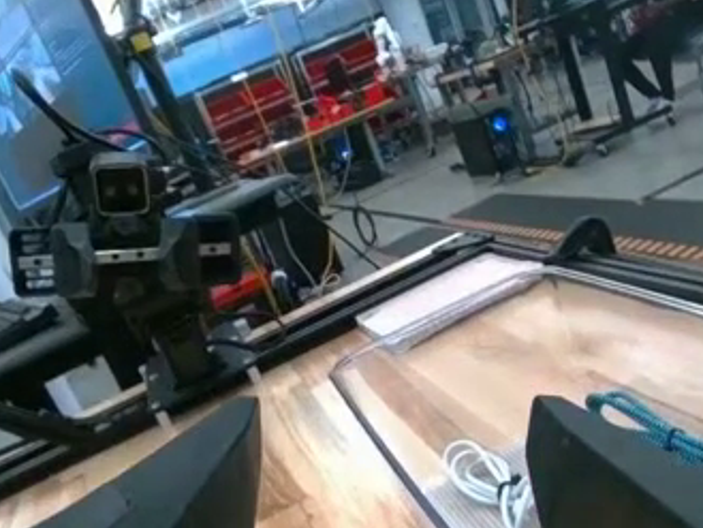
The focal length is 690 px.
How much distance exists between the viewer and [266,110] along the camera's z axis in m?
5.206

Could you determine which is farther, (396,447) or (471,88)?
(471,88)

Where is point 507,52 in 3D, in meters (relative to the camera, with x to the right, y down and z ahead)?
(1.113, -1.507, 5.110)

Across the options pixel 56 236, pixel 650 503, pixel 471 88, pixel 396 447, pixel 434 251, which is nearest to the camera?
pixel 650 503

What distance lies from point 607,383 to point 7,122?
1201 millimetres

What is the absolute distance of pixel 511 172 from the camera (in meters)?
5.202

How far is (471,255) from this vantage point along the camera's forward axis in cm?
83.4

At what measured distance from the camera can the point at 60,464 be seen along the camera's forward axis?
2.332 feet

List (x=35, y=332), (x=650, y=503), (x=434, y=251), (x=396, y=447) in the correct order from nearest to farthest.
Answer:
(x=650, y=503) → (x=396, y=447) → (x=434, y=251) → (x=35, y=332)

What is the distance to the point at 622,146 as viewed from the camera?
186.86 inches

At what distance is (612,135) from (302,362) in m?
4.567

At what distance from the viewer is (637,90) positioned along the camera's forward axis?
5.010 meters

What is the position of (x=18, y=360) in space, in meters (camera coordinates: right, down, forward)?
(-0.525, 0.152, 1.064)

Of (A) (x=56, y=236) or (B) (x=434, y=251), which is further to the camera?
(B) (x=434, y=251)

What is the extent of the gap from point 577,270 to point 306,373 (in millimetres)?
287

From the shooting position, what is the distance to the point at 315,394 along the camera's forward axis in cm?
64.9

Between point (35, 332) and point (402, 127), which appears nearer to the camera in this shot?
point (35, 332)

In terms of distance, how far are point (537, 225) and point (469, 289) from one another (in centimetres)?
319.1

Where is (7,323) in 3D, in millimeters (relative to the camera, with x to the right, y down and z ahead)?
(-594, 104, 1169)

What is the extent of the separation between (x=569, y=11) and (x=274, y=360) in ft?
15.519

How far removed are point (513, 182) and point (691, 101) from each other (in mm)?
1457

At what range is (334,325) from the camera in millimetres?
784

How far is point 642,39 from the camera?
486.2 cm
